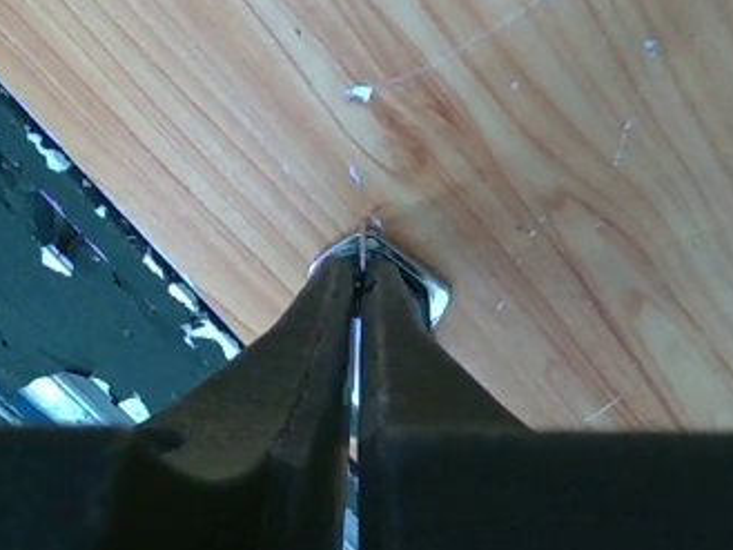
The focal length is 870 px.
How far into the scene is the spot at pixel column 678, row 112, counting from the camera?
Approximately 12.8 cm.

the spot at pixel column 27, row 359 or the spot at pixel column 143, row 43 nearer to camera
The spot at pixel column 143, row 43 is closest.

Does the camera see the spot at pixel column 520, row 70 from a shorter distance than the spot at pixel column 141, row 145? Yes or no?
yes

How far is the spot at pixel column 112, row 390 from me, looking through this camera?
The depth is 20.2 cm.

I'd like the distance from the camera to the spot at pixel column 549, row 368.
Approximately 16.5 cm.

